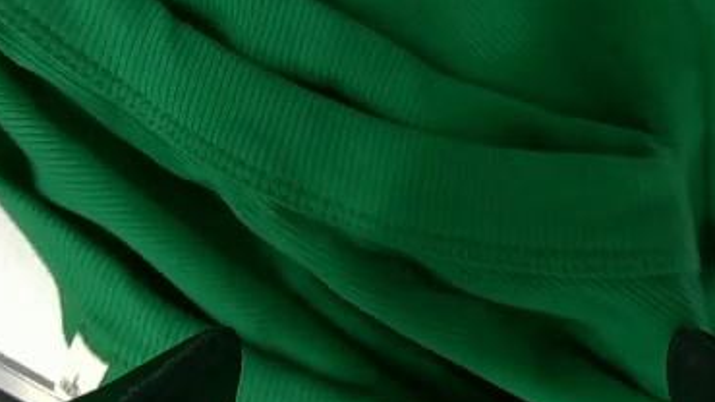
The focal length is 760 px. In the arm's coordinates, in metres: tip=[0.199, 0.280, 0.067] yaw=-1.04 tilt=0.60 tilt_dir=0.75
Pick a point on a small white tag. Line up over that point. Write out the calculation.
Small white tag: pixel (85, 368)
Going straight down, the gripper lands at: (457, 333)
Offset right in the image ≈ -0.083 m
Offset up in the image ≈ -0.011 m
Image right, in the arm's axes = (cos(yaw), sin(yaw)) = (cos(-1.04), sin(-1.04)) = (0.506, -0.862)
Image up, in the arm's axes = (-sin(yaw), cos(yaw)) = (0.862, 0.506)
Move = offset right × image right + offset up × image up = -0.083 × (0.506, -0.862) + (-0.011) × (0.862, 0.506) = (-0.051, 0.066) m
New position = tip + move = (0.199, 0.280) + (-0.051, 0.066) = (0.148, 0.346) m
Length of the move = √((-0.051)² + 0.066²) = 0.083 m
Lined up before the move (within 0.02 m)? 0.083 ≥ 0.02, so no
